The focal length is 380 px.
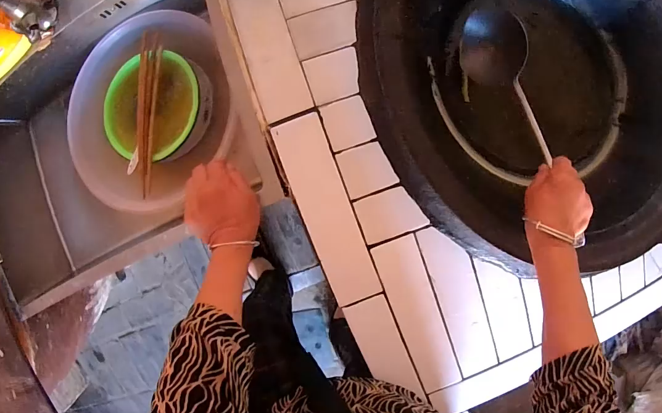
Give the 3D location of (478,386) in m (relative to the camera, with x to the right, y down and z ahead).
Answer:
(0.212, 0.267, 0.490)

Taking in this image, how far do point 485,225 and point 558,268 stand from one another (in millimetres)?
108

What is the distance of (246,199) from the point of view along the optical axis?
43.6 centimetres

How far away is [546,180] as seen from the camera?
0.37 m

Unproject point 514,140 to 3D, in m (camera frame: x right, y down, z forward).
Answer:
(0.312, -0.121, 0.600)

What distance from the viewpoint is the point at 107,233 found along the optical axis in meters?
0.68

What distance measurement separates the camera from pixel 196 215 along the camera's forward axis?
0.44 metres

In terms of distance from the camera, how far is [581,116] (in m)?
0.59

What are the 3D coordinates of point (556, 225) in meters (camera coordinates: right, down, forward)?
(0.236, 0.016, 0.352)

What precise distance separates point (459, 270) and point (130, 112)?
21.89 inches

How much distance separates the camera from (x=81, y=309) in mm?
762

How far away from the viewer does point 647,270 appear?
47.3 cm

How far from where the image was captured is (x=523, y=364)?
0.48 m

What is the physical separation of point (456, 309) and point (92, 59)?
682 mm

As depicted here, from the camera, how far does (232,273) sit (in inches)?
16.06
